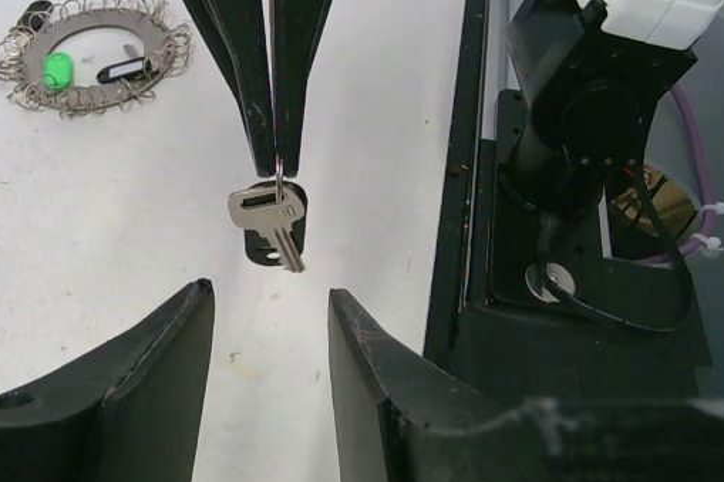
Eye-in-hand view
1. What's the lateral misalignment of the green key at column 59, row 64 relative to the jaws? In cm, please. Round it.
19 cm left
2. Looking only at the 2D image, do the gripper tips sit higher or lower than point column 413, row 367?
higher
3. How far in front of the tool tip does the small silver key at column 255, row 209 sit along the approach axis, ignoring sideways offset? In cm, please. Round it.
4 cm
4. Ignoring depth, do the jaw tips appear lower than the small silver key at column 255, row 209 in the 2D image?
yes
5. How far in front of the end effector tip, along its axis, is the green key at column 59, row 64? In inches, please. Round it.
13 in
